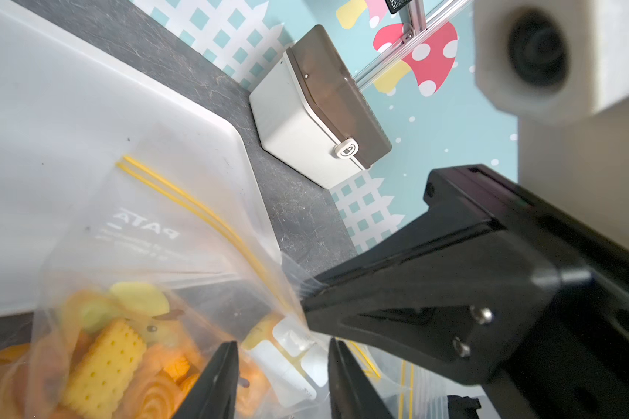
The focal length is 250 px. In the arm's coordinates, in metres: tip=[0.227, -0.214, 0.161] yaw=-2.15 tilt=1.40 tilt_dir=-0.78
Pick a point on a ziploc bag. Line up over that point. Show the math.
Ziploc bag: pixel (64, 392)
Going straight down, the gripper lands at: (147, 402)
Offset right in the picture ≈ -0.038 m
Offset up in the picture ≈ -0.001 m
Picture right, in the arm's axes = (cos(yaw), sin(yaw)) = (cos(-2.15), sin(-2.15)) = (-0.547, -0.837)
Picture up, in the arm's axes = (-sin(yaw), cos(yaw)) = (0.837, -0.547)
Move = offset right × picture right + offset up × picture up = -0.038 × (-0.547, -0.837) + (-0.001) × (0.837, -0.547) = (0.020, 0.032) m
Target = tip + move = (0.227, -0.214) + (0.020, 0.032) = (0.247, -0.182) m
Distance to move = √(0.020² + 0.032²) = 0.038 m
Lined up before moving (within 0.02 m)? 0.038 ≥ 0.02, so no
